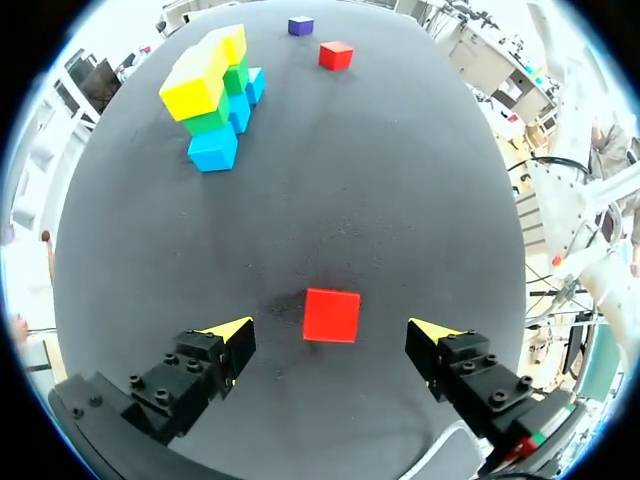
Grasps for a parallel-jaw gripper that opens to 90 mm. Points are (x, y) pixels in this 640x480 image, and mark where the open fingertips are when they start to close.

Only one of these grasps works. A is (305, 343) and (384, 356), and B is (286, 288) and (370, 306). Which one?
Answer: B

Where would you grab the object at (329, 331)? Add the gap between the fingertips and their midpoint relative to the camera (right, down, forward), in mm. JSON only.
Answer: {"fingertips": [[287, 310], [364, 313]], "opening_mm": 53, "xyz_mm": [-2, 46, 137]}

